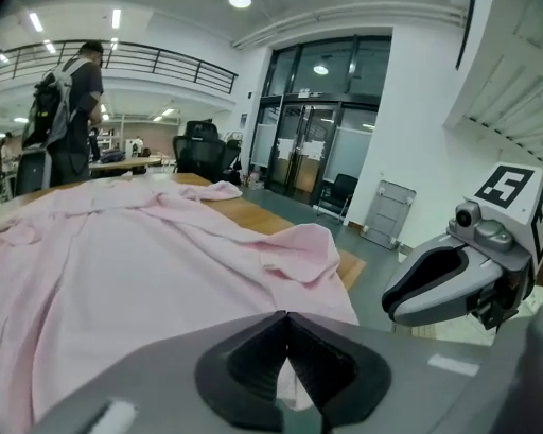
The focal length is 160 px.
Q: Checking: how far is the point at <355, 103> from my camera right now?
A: 285.8 cm.
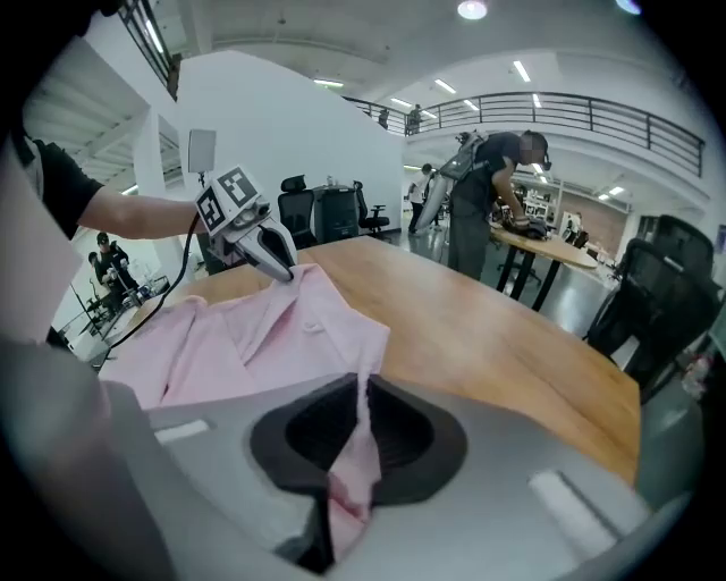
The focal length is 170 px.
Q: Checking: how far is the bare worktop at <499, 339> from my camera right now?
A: 23.5 cm.
